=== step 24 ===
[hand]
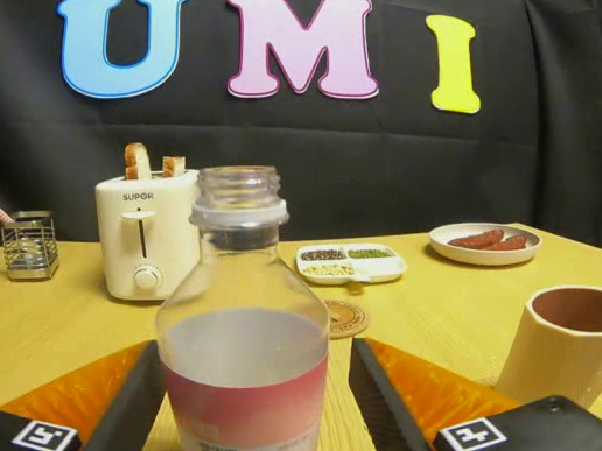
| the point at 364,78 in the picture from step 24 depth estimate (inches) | 30 |
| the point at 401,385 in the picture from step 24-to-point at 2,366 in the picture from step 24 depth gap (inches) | 5 |
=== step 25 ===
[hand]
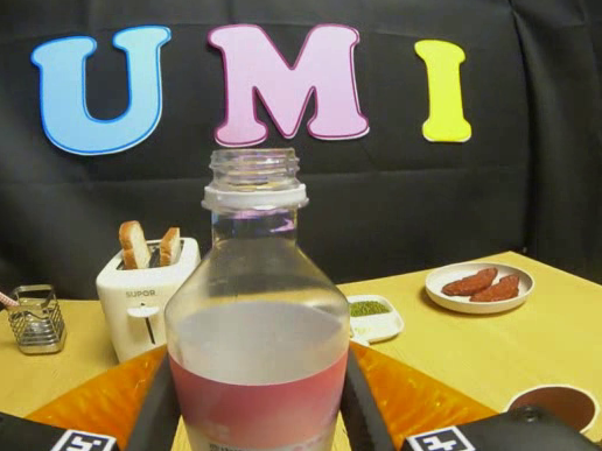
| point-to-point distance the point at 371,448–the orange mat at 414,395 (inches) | 1 |
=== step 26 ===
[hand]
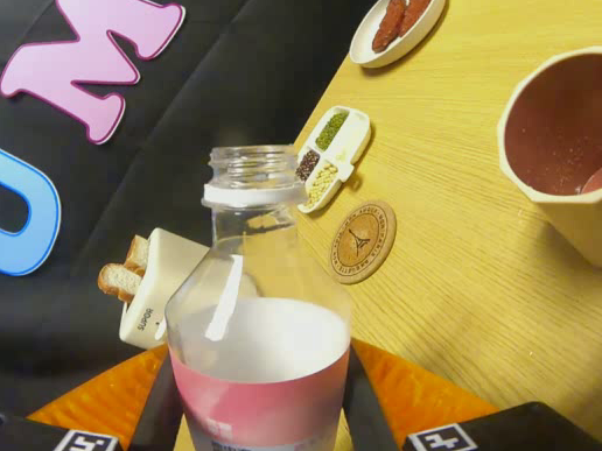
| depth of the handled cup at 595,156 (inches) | 7 |
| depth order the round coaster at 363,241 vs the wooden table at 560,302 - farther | round coaster |
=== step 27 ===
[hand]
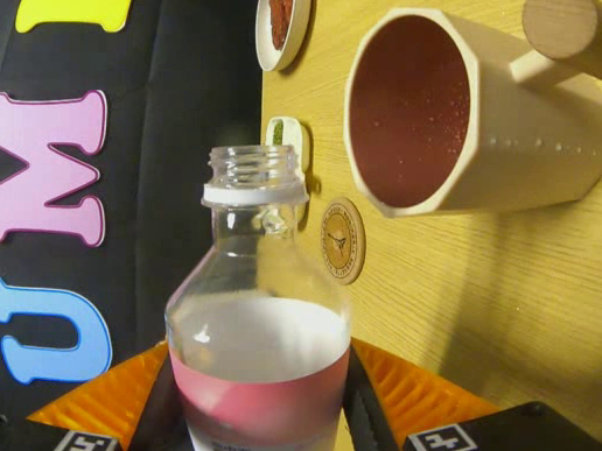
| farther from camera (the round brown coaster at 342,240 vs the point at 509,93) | round brown coaster at 342,240 |
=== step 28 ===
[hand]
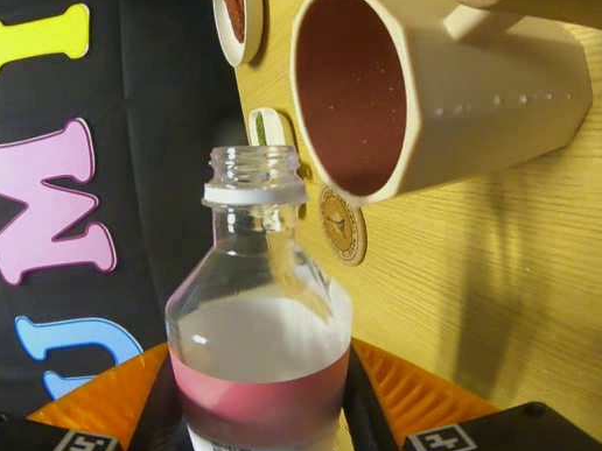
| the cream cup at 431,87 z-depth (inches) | 4 |
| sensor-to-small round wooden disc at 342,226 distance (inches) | 16 |
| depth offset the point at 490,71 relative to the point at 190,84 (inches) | -23 |
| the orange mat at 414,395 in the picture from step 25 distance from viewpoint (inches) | 4 |
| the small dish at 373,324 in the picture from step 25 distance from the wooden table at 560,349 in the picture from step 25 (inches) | 11 |
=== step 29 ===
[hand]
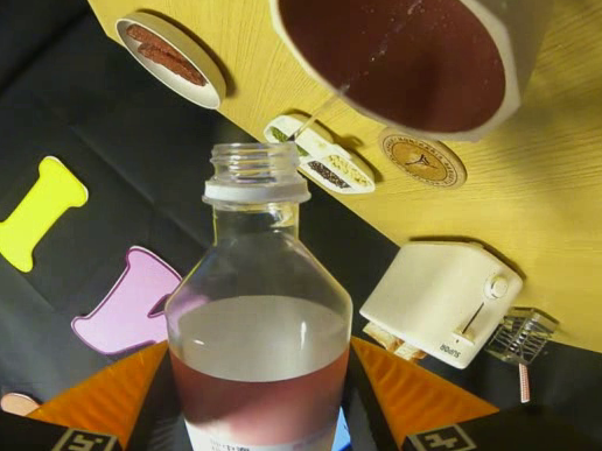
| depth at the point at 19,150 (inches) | 27 |
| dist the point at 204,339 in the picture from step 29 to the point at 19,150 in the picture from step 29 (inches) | 34 |
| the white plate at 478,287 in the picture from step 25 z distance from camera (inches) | 24 |
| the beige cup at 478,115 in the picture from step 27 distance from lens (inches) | 4 |
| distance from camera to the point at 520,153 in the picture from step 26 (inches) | 6 |
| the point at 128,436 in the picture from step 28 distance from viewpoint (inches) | 3 |
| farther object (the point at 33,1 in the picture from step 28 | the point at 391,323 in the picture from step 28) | point at 33,1 in the picture from step 28 |
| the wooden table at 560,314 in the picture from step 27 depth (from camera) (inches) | 7 |
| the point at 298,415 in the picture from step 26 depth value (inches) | 4 |
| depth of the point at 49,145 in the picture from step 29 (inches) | 27 |
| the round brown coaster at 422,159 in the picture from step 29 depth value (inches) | 15 |
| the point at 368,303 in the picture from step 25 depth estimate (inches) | 24 |
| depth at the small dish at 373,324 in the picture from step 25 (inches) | 21 |
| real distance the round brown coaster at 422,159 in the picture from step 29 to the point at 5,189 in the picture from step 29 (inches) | 34 |
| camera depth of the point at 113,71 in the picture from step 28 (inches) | 25 |
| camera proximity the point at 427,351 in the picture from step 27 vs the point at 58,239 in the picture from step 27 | point at 427,351 in the picture from step 27 |
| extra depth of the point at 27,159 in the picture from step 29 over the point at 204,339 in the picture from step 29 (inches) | 23 |
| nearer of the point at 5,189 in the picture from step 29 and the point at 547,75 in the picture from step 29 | point at 547,75 in the picture from step 29 |
